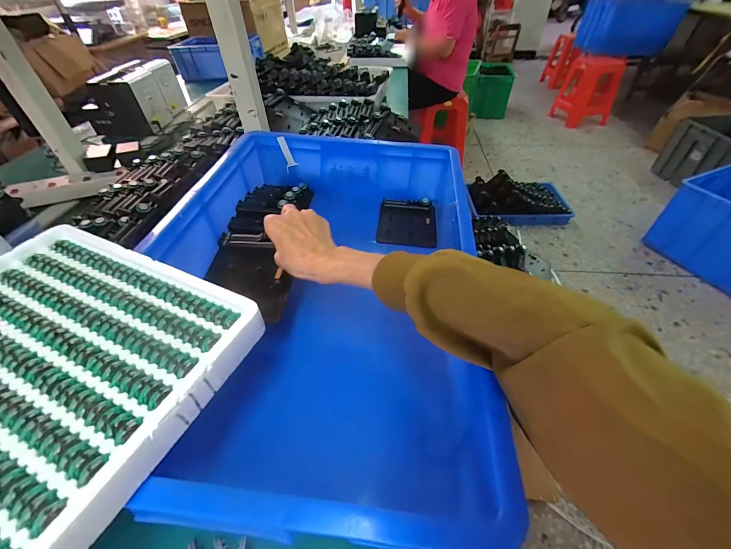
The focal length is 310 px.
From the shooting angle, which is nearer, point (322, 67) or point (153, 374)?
point (153, 374)

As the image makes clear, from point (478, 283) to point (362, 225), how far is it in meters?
0.50

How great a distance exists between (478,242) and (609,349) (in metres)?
1.70

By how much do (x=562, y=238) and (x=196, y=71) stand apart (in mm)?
2193

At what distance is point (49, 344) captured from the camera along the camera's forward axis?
0.843 ft

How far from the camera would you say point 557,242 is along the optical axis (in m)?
1.92

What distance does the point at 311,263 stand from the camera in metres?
0.33

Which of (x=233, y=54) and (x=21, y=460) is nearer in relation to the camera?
(x=21, y=460)

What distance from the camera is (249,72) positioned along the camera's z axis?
0.57 m

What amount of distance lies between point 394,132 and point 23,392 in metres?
0.82

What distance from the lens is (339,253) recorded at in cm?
32.2

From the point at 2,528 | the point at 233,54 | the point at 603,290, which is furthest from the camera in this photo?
the point at 603,290

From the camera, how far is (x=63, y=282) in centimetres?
30.6

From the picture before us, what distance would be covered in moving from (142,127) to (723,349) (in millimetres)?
2280

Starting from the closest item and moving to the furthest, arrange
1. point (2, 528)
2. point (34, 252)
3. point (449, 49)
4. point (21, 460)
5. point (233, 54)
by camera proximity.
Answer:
point (2, 528) < point (21, 460) < point (34, 252) < point (233, 54) < point (449, 49)

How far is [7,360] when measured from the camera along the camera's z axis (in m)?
0.25

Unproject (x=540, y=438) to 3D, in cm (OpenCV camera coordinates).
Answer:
(12.0, 11.2, 21.4)

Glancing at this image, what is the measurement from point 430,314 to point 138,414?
222mm

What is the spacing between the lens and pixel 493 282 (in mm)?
219

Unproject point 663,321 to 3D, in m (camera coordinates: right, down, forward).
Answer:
(1.362, 0.216, 1.430)

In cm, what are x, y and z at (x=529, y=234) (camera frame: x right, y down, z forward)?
(100.6, -24.6, 192.3)

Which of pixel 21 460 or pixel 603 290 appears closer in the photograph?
pixel 21 460

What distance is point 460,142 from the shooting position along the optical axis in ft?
8.05
